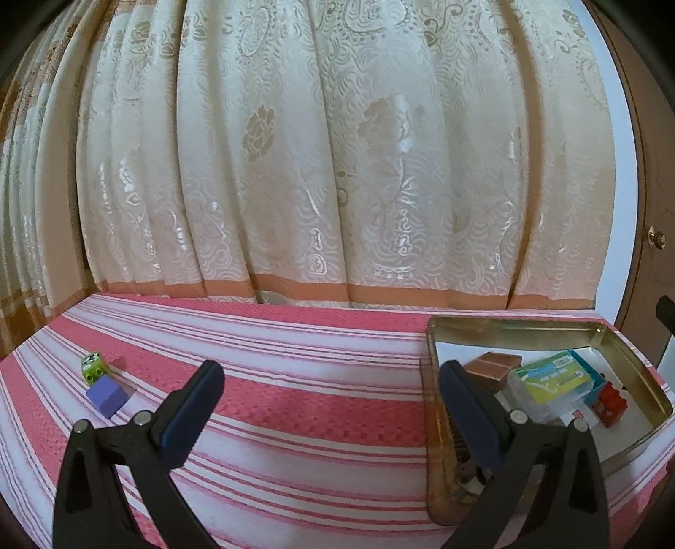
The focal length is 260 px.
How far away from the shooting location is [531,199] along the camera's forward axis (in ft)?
0.916

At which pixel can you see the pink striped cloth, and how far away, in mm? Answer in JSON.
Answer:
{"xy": [295, 406], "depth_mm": 216}

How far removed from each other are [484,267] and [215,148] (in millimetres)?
439

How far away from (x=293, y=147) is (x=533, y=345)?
40.0cm

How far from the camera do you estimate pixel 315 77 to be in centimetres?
24.9

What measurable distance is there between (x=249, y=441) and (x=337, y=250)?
26.6 centimetres

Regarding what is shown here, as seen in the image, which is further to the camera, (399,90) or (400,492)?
(399,90)

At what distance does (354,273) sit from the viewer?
0.384 metres

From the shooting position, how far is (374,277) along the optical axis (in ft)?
1.243

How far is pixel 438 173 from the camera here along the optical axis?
0.292 m

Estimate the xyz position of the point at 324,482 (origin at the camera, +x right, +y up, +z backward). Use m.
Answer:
(-0.004, -0.136, -0.144)

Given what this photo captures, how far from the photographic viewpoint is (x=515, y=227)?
0.301 metres

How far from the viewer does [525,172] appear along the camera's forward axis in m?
0.266

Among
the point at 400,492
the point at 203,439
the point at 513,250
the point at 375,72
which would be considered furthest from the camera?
the point at 513,250

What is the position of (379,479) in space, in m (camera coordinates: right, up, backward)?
(0.035, -0.135, -0.145)

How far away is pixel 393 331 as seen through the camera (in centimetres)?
32.9

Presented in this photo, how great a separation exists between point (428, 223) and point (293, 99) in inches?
9.64
